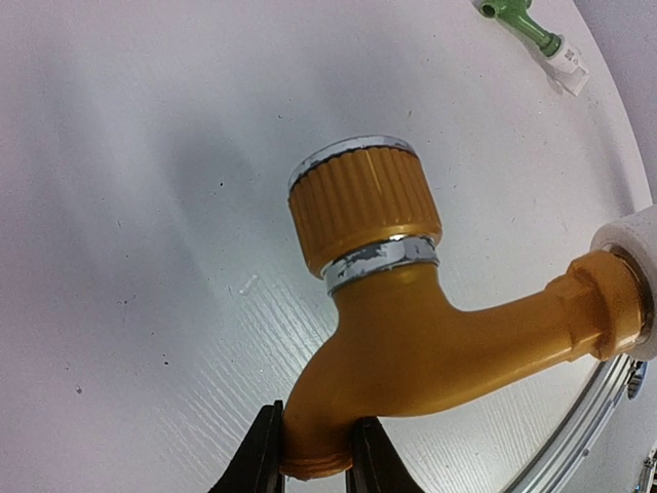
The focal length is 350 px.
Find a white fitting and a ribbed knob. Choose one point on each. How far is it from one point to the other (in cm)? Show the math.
White fitting: pixel (571, 69), depth ≈ 27.9 cm
Ribbed knob: pixel (359, 192), depth ≈ 7.7 cm
Gap in the image plane ≈ 31.6 cm
Depth gap = 27.9 - 7.7 = 20.2 cm
Total distance = √(gap in the image plane² + depth gap²) = √(31.6² + 20.2²) = 37.5 cm
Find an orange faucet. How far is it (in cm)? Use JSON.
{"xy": [404, 354], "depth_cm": 7.1}
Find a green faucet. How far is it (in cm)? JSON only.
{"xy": [520, 20], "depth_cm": 27.0}
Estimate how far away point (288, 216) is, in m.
0.201
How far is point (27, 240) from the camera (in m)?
0.147
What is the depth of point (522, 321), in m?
0.070
